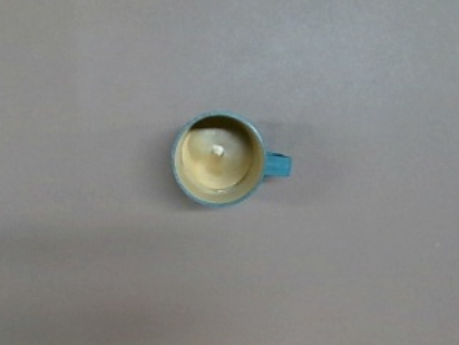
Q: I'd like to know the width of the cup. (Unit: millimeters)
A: 93mm
